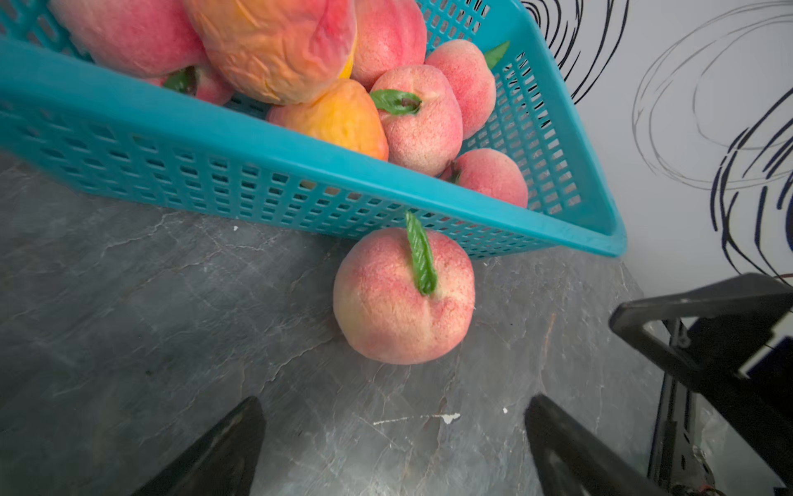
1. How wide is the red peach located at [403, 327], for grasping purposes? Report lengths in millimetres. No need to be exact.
75 mm
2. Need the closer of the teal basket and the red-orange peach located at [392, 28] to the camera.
The teal basket
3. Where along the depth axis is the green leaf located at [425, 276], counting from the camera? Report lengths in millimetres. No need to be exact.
138 mm
